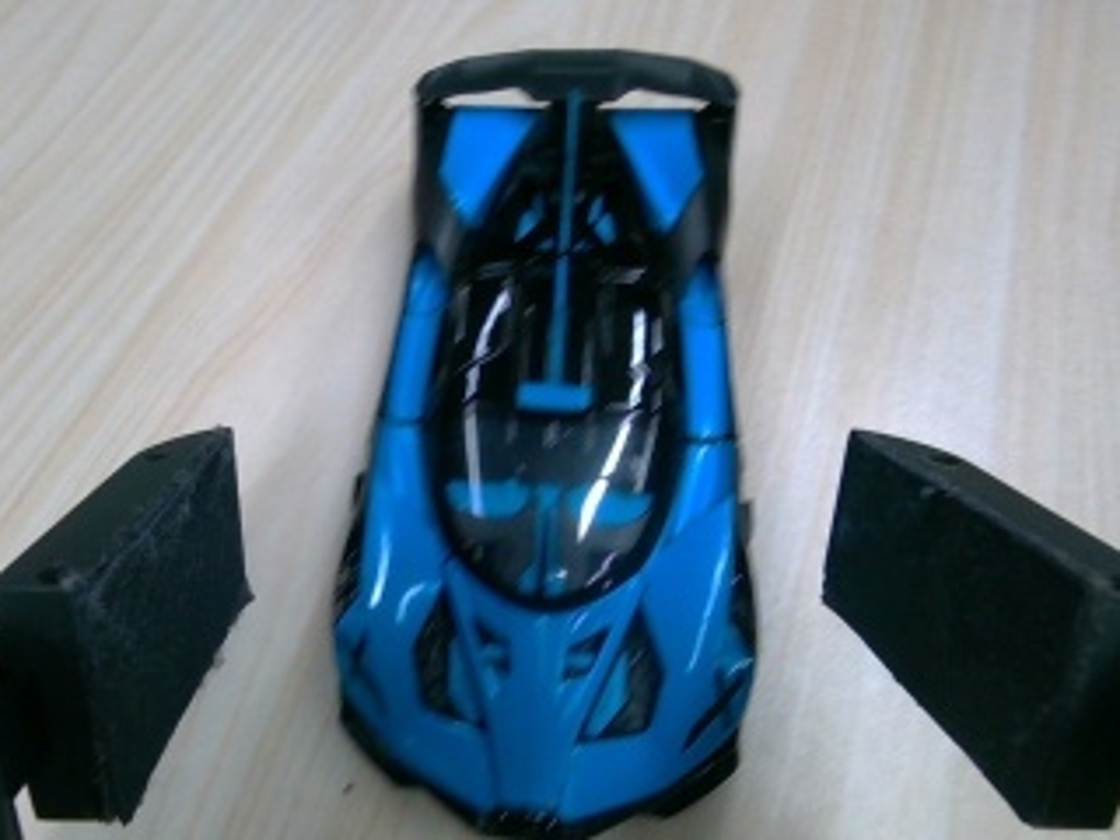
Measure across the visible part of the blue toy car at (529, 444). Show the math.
Real size ~ 6.1 cm
Edges: (372, 444), (733, 444)
Size in the image = 733 - 372 = 361 px
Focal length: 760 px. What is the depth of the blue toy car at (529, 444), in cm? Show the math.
Depth = focal length * real size / size in the image = 760 * 6.1 / 361 = 12.8 cm
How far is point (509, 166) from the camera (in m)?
0.14
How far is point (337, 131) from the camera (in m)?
0.21
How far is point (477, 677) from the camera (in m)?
0.12
